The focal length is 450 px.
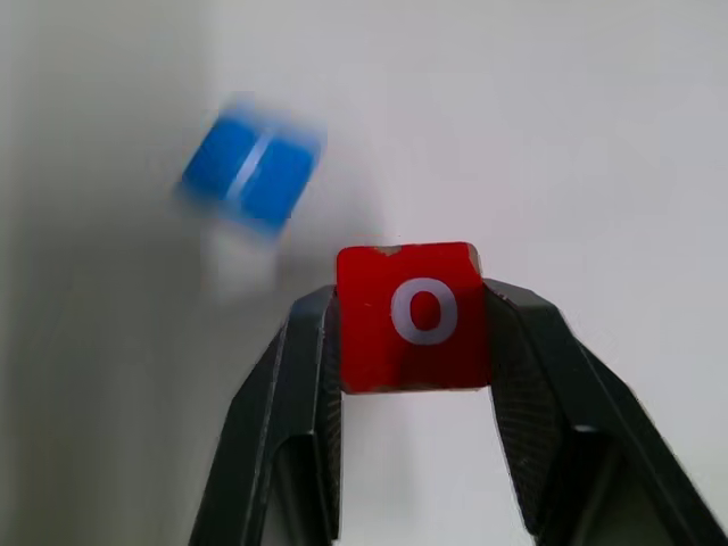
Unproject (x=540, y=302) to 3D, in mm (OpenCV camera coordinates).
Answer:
(33, 5, 80)

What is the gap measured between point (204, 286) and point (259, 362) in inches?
2.75

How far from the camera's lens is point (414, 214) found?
0.496 feet

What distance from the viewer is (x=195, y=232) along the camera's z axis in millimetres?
136

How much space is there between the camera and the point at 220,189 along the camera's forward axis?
5.30 inches

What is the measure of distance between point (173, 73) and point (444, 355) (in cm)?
12.8

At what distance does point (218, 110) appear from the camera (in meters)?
0.148

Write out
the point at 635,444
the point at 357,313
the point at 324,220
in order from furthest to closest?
1. the point at 324,220
2. the point at 357,313
3. the point at 635,444

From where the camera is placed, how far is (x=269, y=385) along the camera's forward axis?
6.6cm

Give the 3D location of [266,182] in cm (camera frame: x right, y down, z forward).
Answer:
(-2.8, -2.7, 13.6)

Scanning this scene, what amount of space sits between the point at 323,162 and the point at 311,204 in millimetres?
16

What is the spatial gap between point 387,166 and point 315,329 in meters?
0.091

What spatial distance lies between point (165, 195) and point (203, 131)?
0.025 metres

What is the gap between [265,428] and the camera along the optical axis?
61 millimetres

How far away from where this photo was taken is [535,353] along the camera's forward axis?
2.65 inches

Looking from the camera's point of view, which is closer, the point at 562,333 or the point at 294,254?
the point at 562,333

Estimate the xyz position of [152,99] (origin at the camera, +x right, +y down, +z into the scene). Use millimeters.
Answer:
(-67, -56, 144)

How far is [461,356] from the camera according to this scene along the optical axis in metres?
0.091

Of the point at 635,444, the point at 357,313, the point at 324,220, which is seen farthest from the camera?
the point at 324,220

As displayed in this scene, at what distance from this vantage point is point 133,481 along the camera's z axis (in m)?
0.115

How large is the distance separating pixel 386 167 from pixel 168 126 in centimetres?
7.2

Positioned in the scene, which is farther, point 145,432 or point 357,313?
point 145,432

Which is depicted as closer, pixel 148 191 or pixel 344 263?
pixel 344 263
